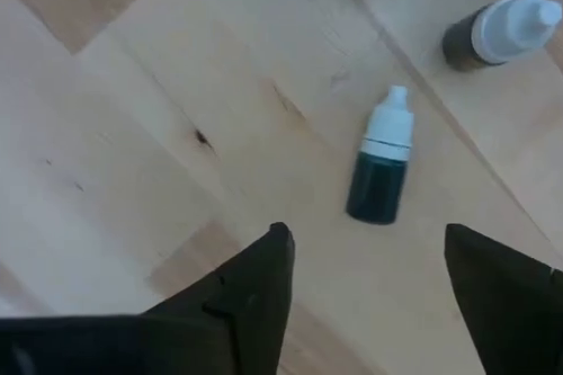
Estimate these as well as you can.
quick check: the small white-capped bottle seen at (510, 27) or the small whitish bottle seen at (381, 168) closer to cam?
the small white-capped bottle
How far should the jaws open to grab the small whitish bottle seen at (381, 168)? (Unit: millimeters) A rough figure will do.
18 mm
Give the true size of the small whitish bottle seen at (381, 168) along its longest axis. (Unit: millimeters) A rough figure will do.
52 mm
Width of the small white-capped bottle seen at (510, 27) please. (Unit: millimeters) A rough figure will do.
17 mm
